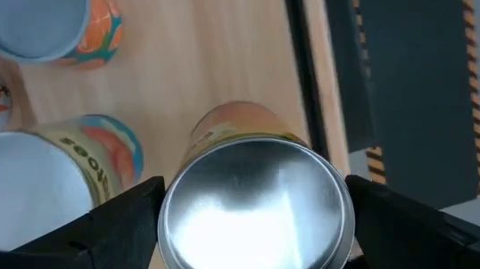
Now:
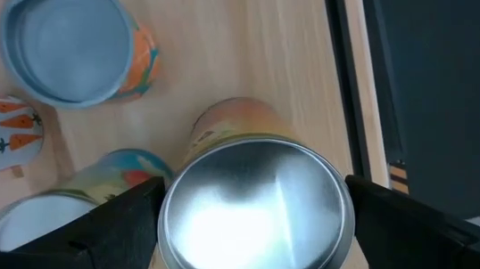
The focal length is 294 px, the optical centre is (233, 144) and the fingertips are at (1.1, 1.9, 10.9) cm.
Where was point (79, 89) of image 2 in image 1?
[36, 45]
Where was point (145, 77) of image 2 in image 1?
[107, 43]
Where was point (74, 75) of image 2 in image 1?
[33, 30]
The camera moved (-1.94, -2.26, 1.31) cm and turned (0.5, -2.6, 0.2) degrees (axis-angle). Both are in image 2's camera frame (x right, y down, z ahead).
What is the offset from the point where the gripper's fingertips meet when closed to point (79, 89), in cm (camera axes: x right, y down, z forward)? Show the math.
Match in image 1: (36, 45)
Lens distortion: small
Without the rotation = (36, 45) rotated by (-0.5, 2.6, -0.2) degrees = (55, 51)
Shift in y = 51 - 89 = -38 px
Pixels from centre = 51 - 144 = -93 px
Depth = (focal length · move down - pixels from centre · move ahead) / shift = (294 · (-2.26) - (-93) · 1.31) / (-38) = (-664.44 - (-121.83)) / (-38) = -542.61 / (-38) = 14.3 cm
Right of the camera = (x - centre x) · depth / focal length = (79 - 233) · 14.3 / 294 = -7.5 cm
Down from the camera = (y - centre y) · depth / focal length = (89 - 144) · 14.3 / 294 = -2.7 cm
Offset = (right, down, depth) - fingertips = (-7.5, -2.7, 14.3) - (1.1, 1.9, 10.9) = (-8.6, -4.6, 3.4) cm
If I closed now, would that point be between the fingertips? no
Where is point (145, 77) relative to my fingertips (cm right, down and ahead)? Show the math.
Match in image 1: (107, 43)
Lens distortion: small
Without the rotation = (107, 43) rotated by (-0.5, 2.6, -0.2) degrees = (123, 48)
Shift in y = 48 - 77 = -29 px
Pixels from centre = 48 - 144 = -96 px
Depth = (focal length · move down - pixels from centre · move ahead) / shift = (294 · (-2.26) - (-96) · 1.31) / (-29) = (-664.44 - (-125.76)) / (-29) = -538.68 / (-29) = 18.6 cm
Right of the camera = (x - centre x) · depth / focal length = (145 - 233) · 18.6 / 294 = -5.6 cm
Down from the camera = (y - centre y) · depth / focal length = (77 - 144) · 18.6 / 294 = -4.2 cm
Offset = (right, down, depth) - fingertips = (-5.6, -4.2, 18.6) - (1.1, 1.9, 10.9) = (-6.7, -6.1, 7.7) cm
If I closed now, would that point be between the fingertips? no
